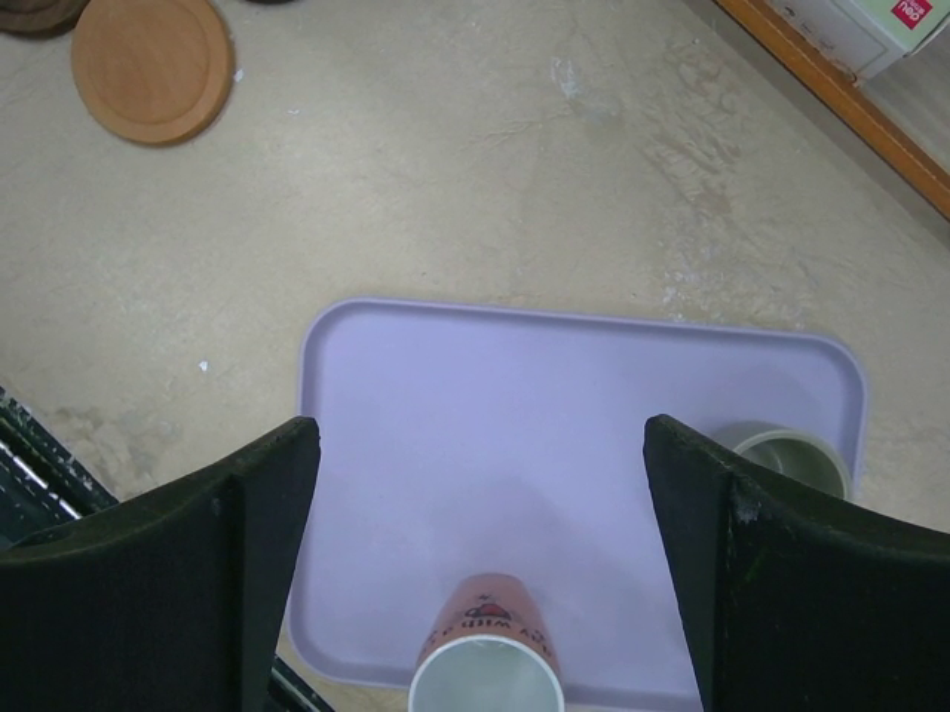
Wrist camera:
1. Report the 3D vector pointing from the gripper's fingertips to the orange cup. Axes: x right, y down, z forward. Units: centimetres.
(0.2, 15.7, 18.8)
